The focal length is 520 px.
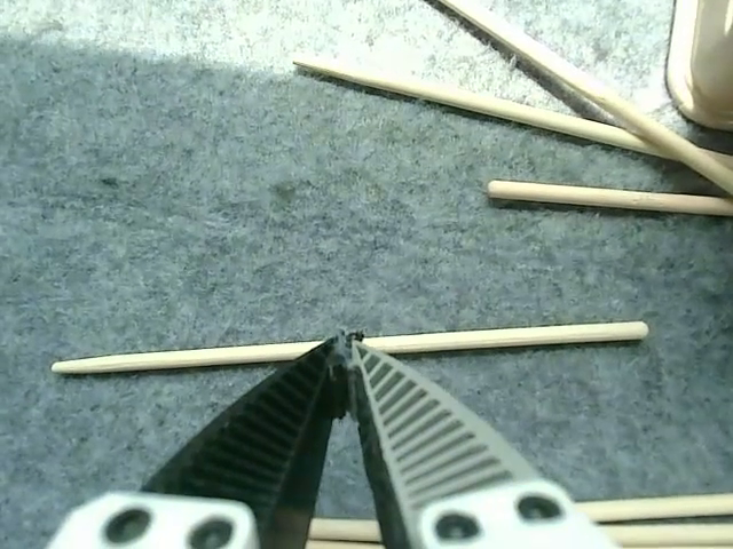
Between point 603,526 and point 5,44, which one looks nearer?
point 603,526

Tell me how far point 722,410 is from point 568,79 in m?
0.115

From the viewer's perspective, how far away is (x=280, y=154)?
0.180 meters

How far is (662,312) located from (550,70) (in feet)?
0.285

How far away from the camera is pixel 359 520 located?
0.161m

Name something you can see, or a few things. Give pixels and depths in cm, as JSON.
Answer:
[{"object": "single chopstick", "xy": [517, 337], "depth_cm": 16.4}]

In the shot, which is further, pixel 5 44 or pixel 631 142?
pixel 5 44

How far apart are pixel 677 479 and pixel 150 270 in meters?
0.182

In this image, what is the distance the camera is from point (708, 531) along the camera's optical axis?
0.499 ft

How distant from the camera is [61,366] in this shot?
6.86 inches

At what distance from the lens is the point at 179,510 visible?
73mm

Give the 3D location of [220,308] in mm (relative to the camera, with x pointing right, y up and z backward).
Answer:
(-49, -12, -174)

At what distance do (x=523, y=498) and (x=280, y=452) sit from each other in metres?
0.042

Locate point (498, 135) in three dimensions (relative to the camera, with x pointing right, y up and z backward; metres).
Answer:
(0.045, 0.047, -0.175)

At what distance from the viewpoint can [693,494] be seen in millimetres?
156

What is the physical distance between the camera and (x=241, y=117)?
183 millimetres

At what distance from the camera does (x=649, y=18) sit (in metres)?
0.177
